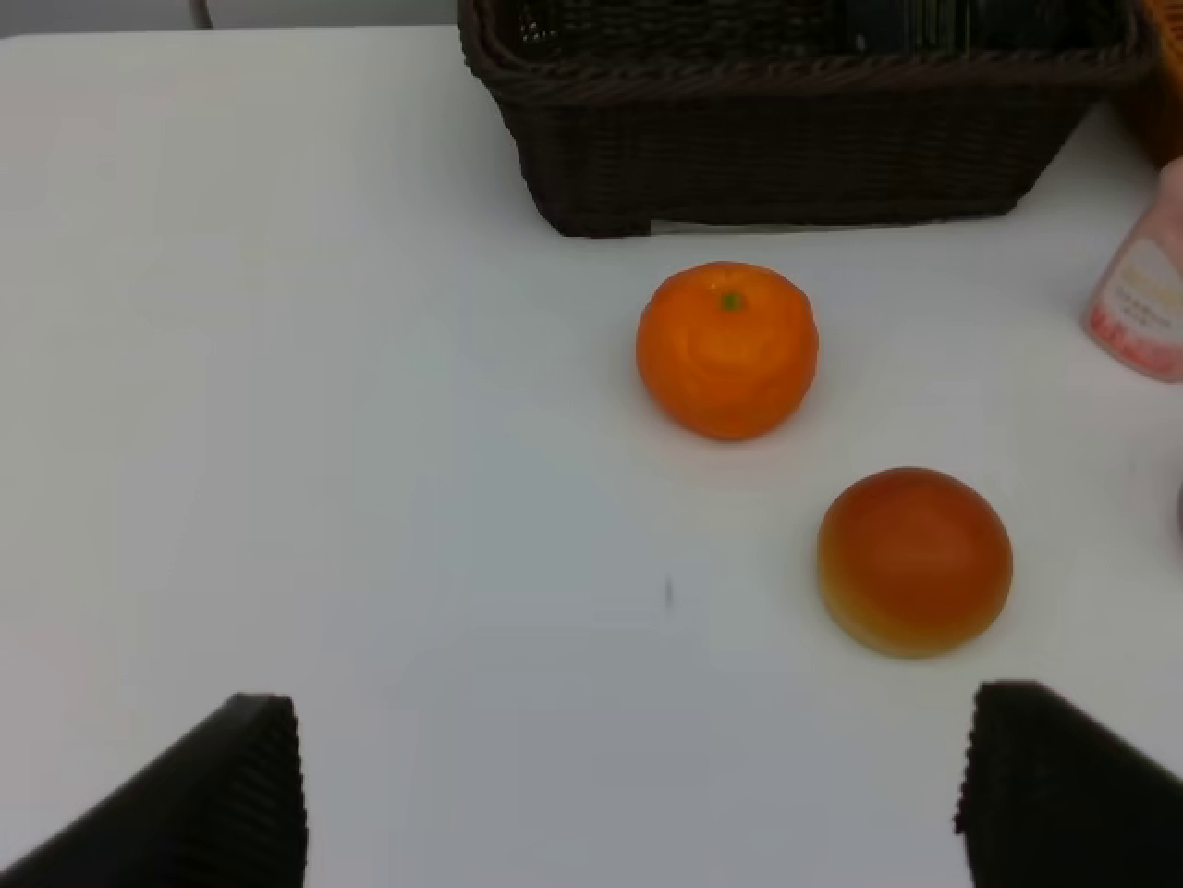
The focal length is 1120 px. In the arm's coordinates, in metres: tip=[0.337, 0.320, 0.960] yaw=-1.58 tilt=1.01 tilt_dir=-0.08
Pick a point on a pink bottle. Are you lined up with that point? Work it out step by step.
Pink bottle: at (1135, 309)
Where the gripper would land if lowered straight down: below the image
Error right in the image ≈ 0.227 m
Error up in the image ≈ 0.248 m
Image right, in the arm's axes = (cos(yaw), sin(yaw)) = (cos(-1.58), sin(-1.58)) = (-0.009, -1.000)
Image up, in the arm's axes = (-sin(yaw), cos(yaw)) = (1.000, -0.009)
Move = error right × image right + error up × image up = 0.227 × (-0.009, -1.000) + 0.248 × (1.000, -0.009) = (0.246, -0.229) m
Goal = tip + move = (0.337, 0.320) + (0.246, -0.229) = (0.583, 0.091) m
Length of the move = √(0.246² + (-0.229)²) = 0.336 m
Lined up (within 0.02 m)? 0.336 ≥ 0.02, so no
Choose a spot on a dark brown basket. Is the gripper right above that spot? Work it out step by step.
Dark brown basket: at (716, 111)
Where the gripper would land if lowered straight down: below the image
Error right in the image ≈ 0.061 m
Error up in the image ≈ 0.315 m
Image right, in the arm's axes = (cos(yaw), sin(yaw)) = (cos(-1.58), sin(-1.58)) = (-0.009, -1.000)
Image up, in the arm's axes = (-sin(yaw), cos(yaw)) = (1.000, -0.009)
Move = error right × image right + error up × image up = 0.061 × (-0.009, -1.000) + 0.315 × (1.000, -0.009) = (0.314, -0.064) m
Goal = tip + move = (0.337, 0.320) + (0.314, -0.064) = (0.651, 0.256) m
Length of the move = √(0.314² + (-0.064)²) = 0.320 m
Lined up (within 0.02 m)? 0.320 ≥ 0.02, so no
